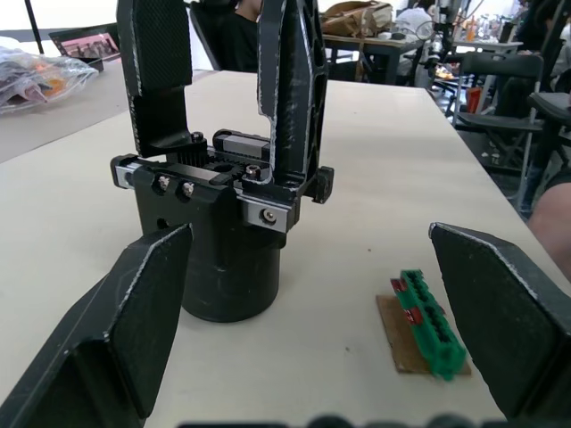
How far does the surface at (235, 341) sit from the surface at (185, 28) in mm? Around 121 mm, point to point.
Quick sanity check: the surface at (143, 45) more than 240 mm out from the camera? no
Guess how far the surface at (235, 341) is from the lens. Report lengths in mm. 140 mm from the camera.
